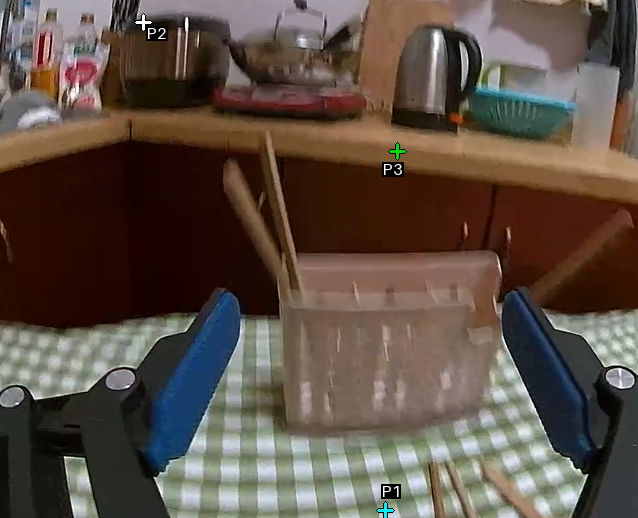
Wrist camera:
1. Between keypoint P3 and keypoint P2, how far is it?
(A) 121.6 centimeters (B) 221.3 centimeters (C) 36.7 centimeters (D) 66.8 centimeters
(D)
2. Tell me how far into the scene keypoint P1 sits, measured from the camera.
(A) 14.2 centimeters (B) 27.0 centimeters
(B)
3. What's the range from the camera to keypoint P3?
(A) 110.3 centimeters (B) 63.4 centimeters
(B)
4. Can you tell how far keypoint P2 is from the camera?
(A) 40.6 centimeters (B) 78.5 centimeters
(B)
